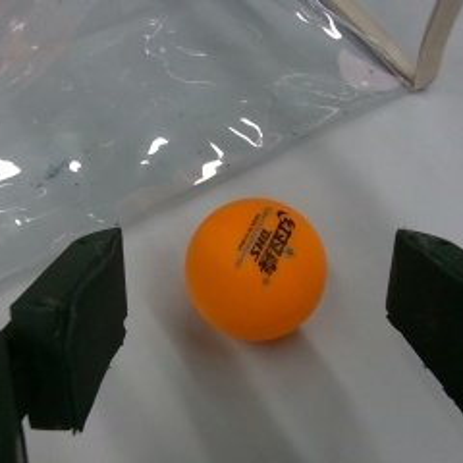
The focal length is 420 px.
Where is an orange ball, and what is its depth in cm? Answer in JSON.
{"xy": [257, 269], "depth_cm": 10.1}
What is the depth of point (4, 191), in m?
0.152
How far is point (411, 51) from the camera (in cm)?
19.8
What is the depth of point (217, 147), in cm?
16.7
